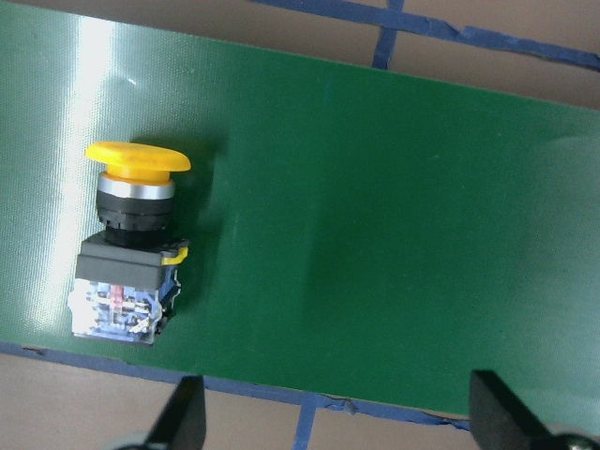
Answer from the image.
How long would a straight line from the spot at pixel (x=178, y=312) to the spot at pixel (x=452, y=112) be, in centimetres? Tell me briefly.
The distance is about 15.1cm.

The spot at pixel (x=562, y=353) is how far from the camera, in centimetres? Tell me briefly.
Roughly 20.5cm from the viewpoint.

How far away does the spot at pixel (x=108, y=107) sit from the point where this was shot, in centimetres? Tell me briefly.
18.8cm or so.

